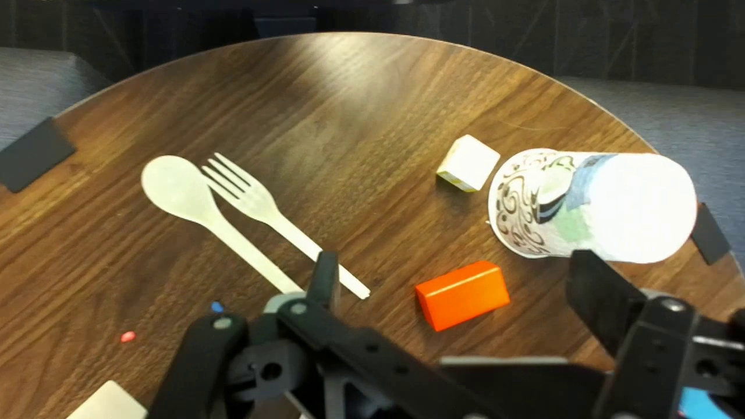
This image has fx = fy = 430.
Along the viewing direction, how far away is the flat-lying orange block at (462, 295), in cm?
30.8 cm.
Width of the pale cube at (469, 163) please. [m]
0.034 m.
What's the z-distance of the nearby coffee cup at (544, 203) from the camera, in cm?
27.5 cm.
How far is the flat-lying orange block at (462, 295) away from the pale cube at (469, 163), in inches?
3.7 in.
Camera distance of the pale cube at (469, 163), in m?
0.300 m.
